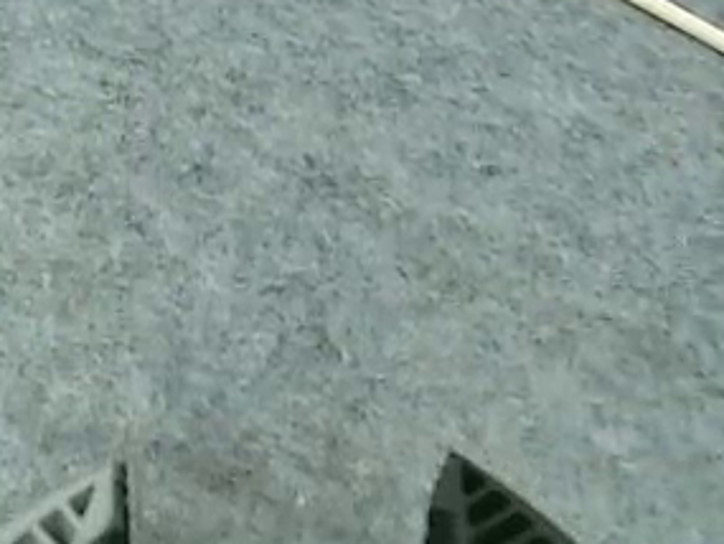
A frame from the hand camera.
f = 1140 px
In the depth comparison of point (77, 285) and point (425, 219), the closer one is point (77, 285).
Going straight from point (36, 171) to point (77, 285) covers 32 mm.
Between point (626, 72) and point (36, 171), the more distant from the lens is point (626, 72).
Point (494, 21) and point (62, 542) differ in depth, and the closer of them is point (62, 542).
